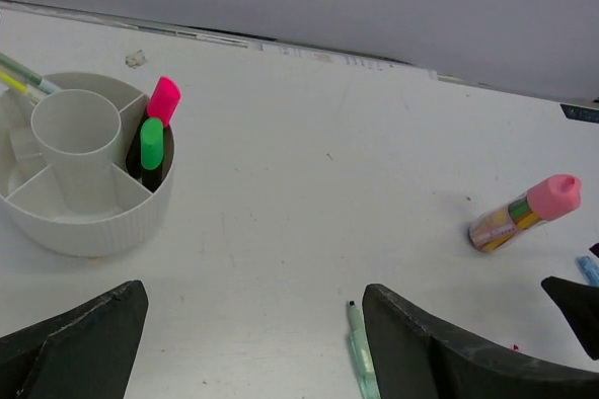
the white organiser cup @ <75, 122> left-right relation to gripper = left
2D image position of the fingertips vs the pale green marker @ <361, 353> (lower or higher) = higher
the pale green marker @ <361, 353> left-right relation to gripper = right
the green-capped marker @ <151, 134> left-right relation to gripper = left
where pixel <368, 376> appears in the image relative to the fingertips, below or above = below
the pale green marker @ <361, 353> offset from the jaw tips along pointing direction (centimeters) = 8.8
